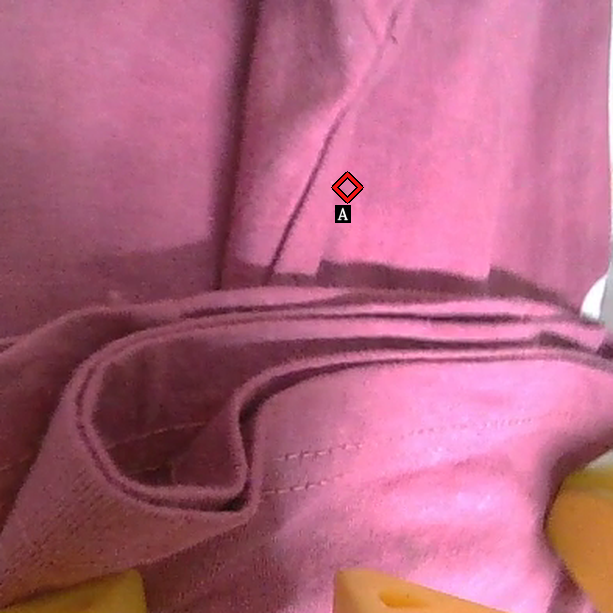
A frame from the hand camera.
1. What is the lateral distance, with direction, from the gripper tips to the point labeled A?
right by 20 millimetres
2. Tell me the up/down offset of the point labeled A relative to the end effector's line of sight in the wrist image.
up by 54 millimetres
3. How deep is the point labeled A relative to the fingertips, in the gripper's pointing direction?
approx. 44 millimetres
